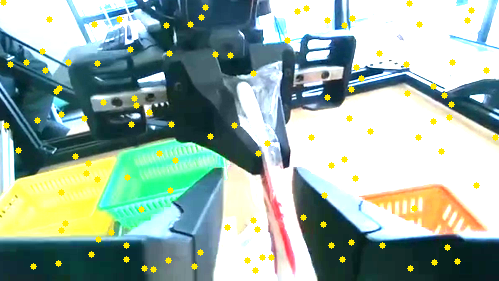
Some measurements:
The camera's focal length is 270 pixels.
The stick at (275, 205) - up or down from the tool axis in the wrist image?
down

